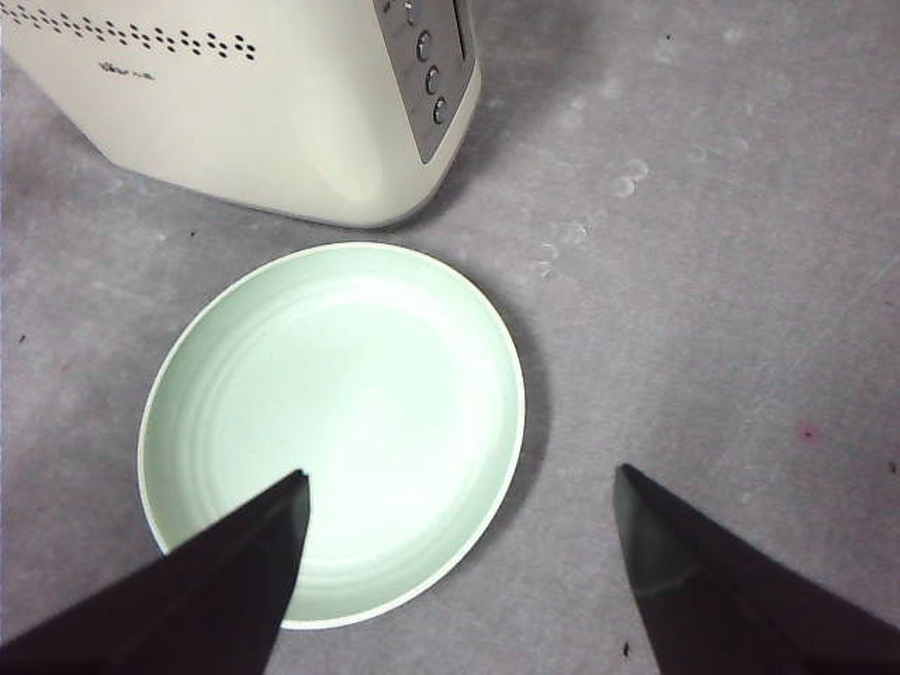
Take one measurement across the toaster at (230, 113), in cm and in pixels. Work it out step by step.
Actual span ≈ 24.1 cm
Endpoints: (65, 113), (471, 113)
Apparent span = 471 - 65 = 406 px
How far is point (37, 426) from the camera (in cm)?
37.0
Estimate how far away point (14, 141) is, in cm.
48.0
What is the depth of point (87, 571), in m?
0.329
